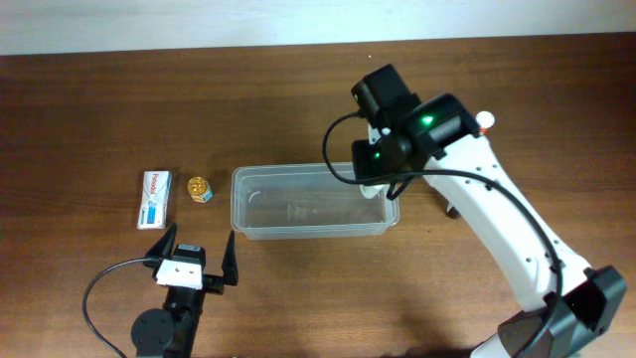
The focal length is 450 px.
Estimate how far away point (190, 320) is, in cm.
67.6
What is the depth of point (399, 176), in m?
0.660
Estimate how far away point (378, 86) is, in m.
0.546
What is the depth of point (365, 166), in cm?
65.5
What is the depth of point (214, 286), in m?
0.695
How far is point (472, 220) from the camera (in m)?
0.478
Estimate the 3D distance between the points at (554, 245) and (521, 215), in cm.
4.0
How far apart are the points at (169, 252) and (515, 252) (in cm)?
54.7
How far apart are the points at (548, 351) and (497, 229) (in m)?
0.119
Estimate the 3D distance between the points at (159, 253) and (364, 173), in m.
0.343
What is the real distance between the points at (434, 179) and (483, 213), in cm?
6.5
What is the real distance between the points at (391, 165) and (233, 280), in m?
0.325
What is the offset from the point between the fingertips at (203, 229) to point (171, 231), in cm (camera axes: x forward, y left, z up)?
-1.5, 4.8, -0.2
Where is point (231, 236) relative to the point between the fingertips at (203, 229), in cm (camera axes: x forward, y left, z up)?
-1.4, -4.9, -1.0
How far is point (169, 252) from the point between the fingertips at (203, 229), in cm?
6.7
